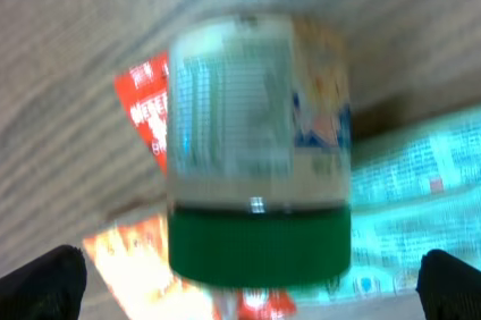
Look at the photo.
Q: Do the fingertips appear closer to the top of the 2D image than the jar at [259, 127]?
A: No.
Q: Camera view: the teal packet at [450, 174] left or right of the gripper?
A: Pretty sure it's right.
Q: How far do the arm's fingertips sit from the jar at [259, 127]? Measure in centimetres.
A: 3.8 centimetres.
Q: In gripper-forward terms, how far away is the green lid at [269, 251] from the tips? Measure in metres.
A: 0.012 metres along the approach axis.
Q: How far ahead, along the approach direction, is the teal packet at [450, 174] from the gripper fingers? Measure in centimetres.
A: 6.2 centimetres or so.
